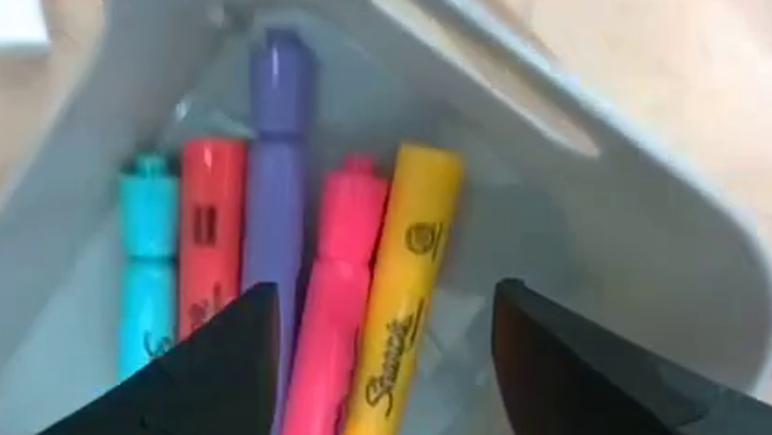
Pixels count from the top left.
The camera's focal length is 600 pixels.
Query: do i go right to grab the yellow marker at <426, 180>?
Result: yep
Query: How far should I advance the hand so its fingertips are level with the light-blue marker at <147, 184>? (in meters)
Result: approximately 0.066 meters
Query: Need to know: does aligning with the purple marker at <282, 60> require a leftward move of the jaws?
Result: yep
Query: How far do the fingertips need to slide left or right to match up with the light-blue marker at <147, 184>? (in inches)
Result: left 2.6 inches
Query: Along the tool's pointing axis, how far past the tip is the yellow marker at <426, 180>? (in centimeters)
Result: approximately 5.5 centimeters
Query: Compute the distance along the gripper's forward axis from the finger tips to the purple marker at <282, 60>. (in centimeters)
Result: approximately 7.1 centimeters
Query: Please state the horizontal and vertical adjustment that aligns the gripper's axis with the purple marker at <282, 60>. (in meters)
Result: left 0.026 meters, then up 0.036 meters
